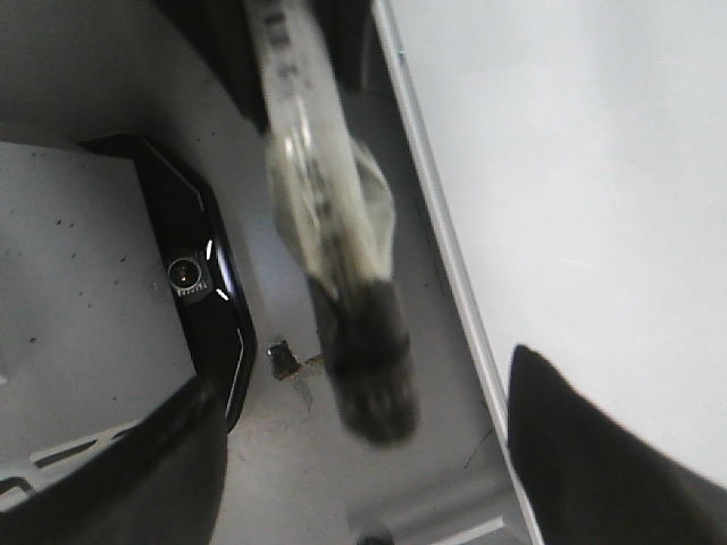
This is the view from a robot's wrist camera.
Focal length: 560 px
> Need to know the nearer one: point (x=640, y=80) or point (x=392, y=525).
A: point (x=640, y=80)
B: point (x=392, y=525)
A
> Need to know the nearer one: point (x=621, y=204) or point (x=16, y=212).
A: point (x=621, y=204)
B: point (x=16, y=212)
A
> Need to know the nearer one: point (x=103, y=319) or point (x=439, y=300).
A: point (x=439, y=300)
B: point (x=103, y=319)
B
> In this picture, how far from the camera is point (x=616, y=39)?
A: 53.3 cm
B: 30.1 cm
B
> Distance between point (x=616, y=39) and point (x=392, y=525) please
A: 99.2 cm
B: 176.8 cm
C: 314.8 cm
D: 560.7 cm
A
